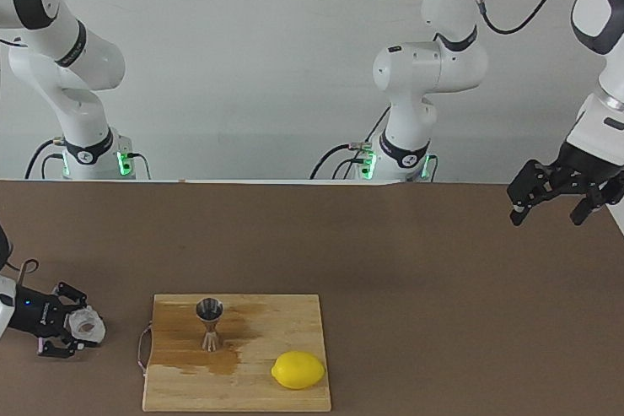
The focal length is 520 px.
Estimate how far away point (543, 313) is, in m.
1.041
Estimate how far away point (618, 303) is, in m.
1.058
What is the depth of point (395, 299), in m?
1.055
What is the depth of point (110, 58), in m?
1.097
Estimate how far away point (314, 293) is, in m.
1.064
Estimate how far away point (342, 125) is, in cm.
188.4
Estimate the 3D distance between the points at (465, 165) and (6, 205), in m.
1.689
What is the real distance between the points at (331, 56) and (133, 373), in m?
1.241
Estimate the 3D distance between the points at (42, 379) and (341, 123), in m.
1.399
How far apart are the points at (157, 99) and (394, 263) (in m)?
1.073
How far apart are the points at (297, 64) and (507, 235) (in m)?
0.899
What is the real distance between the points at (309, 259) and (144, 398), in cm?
45.5
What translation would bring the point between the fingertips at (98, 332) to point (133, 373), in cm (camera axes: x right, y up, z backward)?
7.8, -7.1, 4.6
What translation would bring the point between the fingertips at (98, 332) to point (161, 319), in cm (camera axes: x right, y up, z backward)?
12.1, 2.4, -0.4
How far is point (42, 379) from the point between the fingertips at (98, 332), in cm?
13.0
